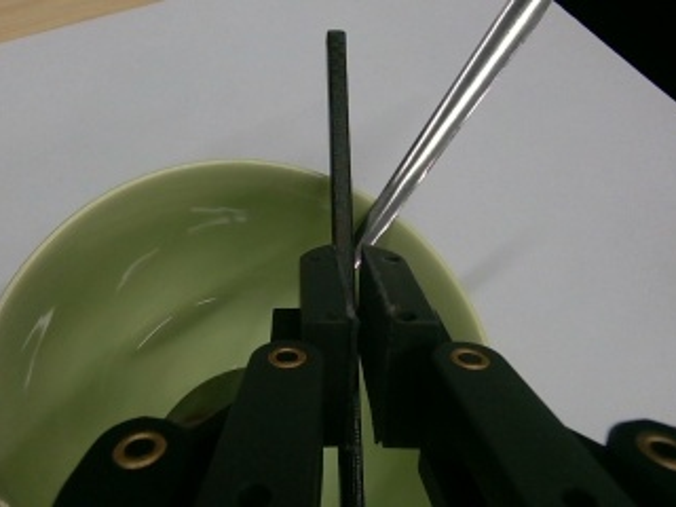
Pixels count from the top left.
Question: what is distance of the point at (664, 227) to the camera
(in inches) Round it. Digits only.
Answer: 11

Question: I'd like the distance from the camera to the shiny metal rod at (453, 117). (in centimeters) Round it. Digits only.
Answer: 13

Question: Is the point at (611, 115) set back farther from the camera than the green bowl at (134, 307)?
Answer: yes

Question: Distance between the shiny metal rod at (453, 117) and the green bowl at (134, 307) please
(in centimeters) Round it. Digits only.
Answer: 11

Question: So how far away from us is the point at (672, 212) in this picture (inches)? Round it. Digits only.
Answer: 12

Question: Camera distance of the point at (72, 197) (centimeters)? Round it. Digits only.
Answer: 18

